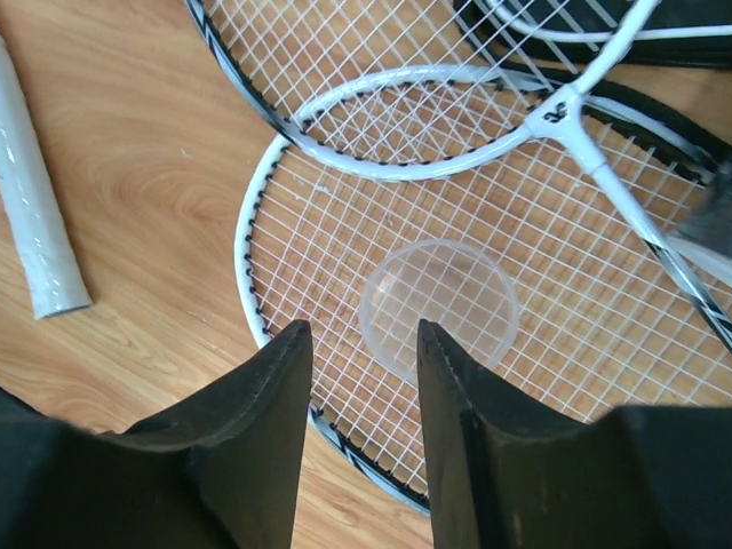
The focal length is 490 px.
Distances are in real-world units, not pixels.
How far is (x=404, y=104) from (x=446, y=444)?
0.168 metres

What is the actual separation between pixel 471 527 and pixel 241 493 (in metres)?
0.033

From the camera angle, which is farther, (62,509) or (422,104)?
(422,104)

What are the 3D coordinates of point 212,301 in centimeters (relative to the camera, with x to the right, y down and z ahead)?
(-8.4, 1.5, 26.7)

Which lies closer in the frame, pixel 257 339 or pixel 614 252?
pixel 614 252

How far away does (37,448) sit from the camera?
3.3cm

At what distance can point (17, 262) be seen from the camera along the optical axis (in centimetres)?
30.6

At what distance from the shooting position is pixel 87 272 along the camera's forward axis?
0.290 meters

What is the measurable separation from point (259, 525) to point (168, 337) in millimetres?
222

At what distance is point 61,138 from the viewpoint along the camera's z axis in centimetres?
28.1

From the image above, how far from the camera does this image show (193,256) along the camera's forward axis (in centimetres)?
26.6

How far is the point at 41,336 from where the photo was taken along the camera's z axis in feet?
1.017

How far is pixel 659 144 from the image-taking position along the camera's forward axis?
18.5cm

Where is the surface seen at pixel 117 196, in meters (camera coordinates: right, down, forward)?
(-0.141, -0.044, 0.275)

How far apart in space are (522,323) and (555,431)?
15.7 centimetres

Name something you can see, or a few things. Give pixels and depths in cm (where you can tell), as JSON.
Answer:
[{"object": "clear round cap", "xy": [438, 303]}, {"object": "white racquet handle", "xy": [15, 189], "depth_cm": 26.9}]

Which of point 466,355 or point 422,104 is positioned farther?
point 422,104

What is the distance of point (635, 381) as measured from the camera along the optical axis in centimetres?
20.6
